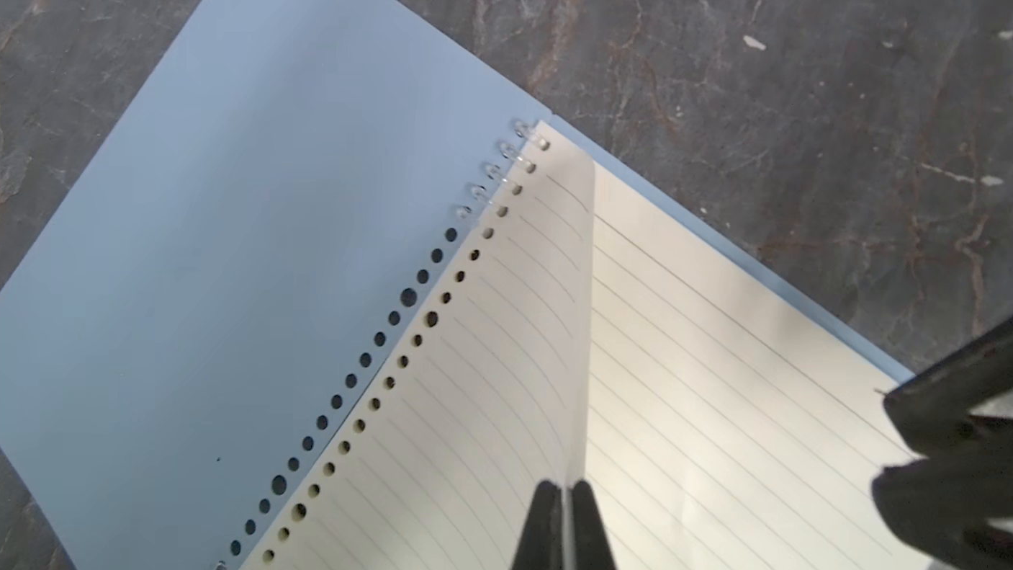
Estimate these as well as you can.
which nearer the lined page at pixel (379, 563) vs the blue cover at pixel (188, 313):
The lined page
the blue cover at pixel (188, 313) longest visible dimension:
26 cm
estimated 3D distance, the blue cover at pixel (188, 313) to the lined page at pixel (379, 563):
13 cm
